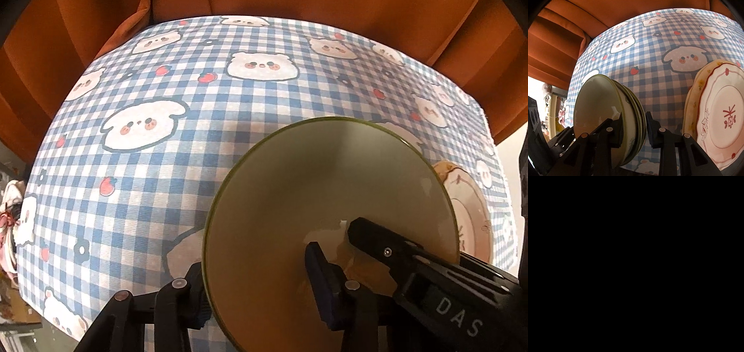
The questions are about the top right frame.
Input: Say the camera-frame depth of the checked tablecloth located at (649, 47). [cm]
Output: ~20.1 cm
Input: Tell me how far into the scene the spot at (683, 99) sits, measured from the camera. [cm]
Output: ~13.8 cm
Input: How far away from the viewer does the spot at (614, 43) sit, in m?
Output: ~0.276 m
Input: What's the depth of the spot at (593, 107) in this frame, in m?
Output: ~0.131 m
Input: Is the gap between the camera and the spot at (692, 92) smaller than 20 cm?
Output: yep
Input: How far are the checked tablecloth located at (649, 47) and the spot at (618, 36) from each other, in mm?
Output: ~175 mm
